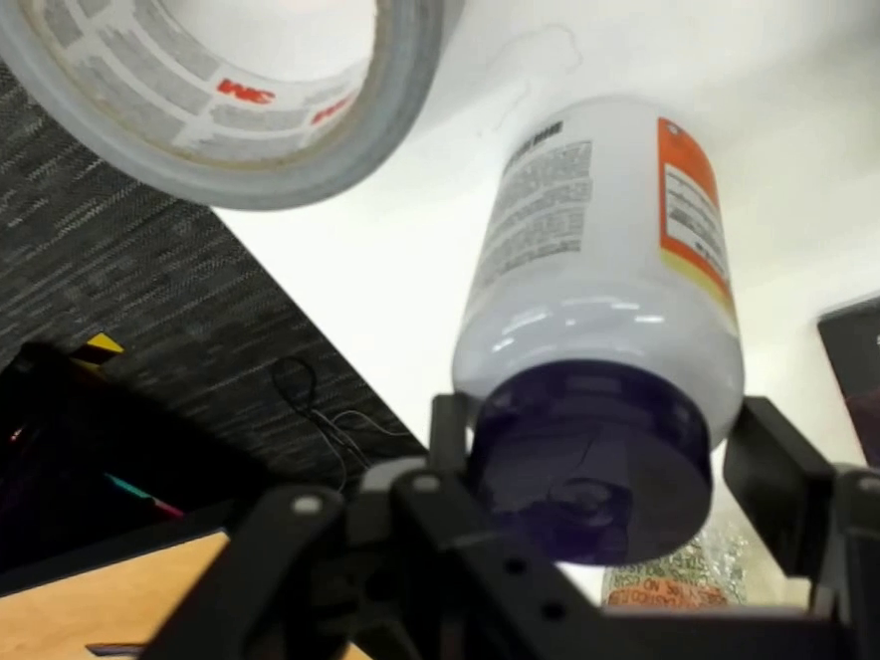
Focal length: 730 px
true width of the container	58 mm
more distant: the masking tape or the container	the masking tape
